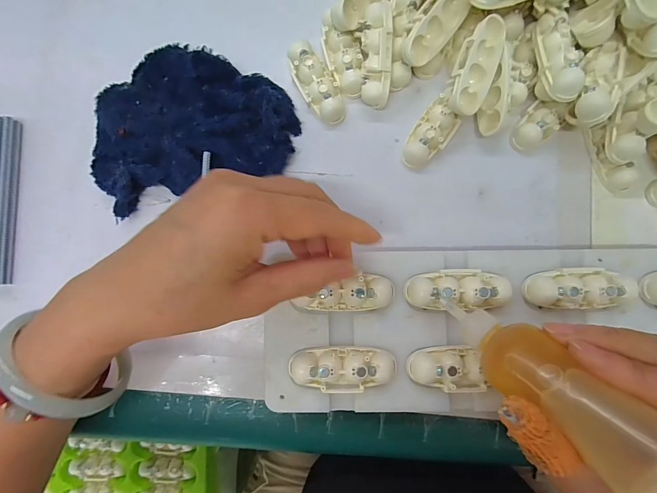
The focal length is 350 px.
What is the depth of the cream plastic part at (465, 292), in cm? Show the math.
Edges: (403, 291), (512, 288)
Actual size: about 6.6 cm
Size in pixels = sqrt((512 - 403)^2 + (291 - 288)^2) = 109 px
Depth = focal length * actual size / size in pixels = 350 * 6.6 / 109 = 21.2 cm
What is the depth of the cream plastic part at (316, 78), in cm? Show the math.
Edges: (292, 44), (339, 124)
Actual size: about 6.5 cm
Size in pixels = sqrt((339 - 292)^2 + (124 - 44)^2) = 93 px
Depth = focal length * actual size / size in pixels = 350 * 6.5 / 93 = 24.5 cm
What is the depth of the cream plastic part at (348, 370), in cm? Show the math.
Edges: (288, 371), (395, 368)
Actual size: about 6.5 cm
Size in pixels = sqrt((395 - 288)^2 + (371 - 368)^2) = 107 px
Depth = focal length * actual size / size in pixels = 350 * 6.5 / 107 = 21.3 cm
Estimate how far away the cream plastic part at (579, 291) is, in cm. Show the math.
Edges: (521, 288), (638, 289)
Actual size: about 7.2 cm
Size in pixels = sqrt((638 - 521)^2 + (289 - 288)^2) = 117 px
Depth = focal length * actual size / size in pixels = 350 * 7.2 / 117 = 21.5 cm
